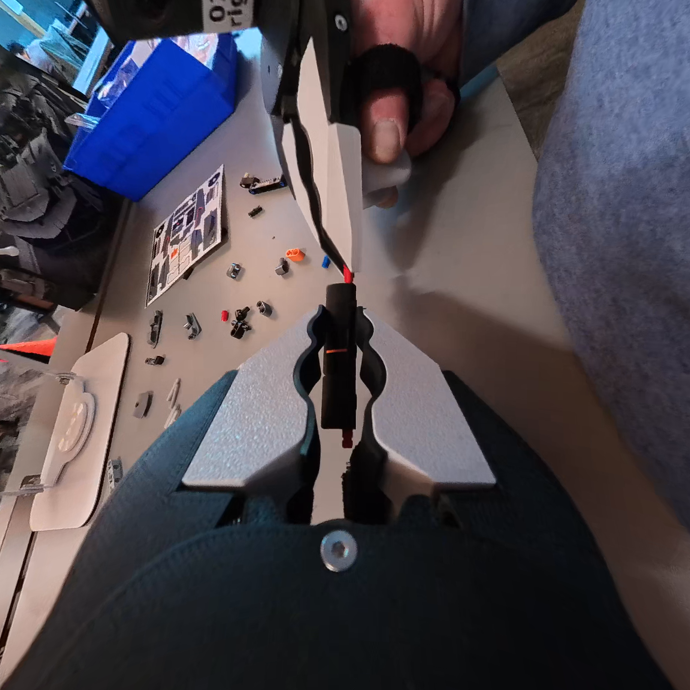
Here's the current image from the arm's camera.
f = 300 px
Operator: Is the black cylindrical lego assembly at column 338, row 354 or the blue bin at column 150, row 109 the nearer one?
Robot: the black cylindrical lego assembly
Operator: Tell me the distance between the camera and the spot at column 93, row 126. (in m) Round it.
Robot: about 0.46 m
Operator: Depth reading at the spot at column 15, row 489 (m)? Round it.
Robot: about 0.45 m
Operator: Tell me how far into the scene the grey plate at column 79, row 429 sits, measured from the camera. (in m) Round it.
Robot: about 0.36 m
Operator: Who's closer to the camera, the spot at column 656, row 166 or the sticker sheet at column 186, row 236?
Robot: the spot at column 656, row 166
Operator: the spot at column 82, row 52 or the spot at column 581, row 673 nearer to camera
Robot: the spot at column 581, row 673
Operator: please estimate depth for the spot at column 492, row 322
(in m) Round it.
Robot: about 0.16 m
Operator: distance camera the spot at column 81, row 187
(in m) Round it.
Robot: about 0.53 m
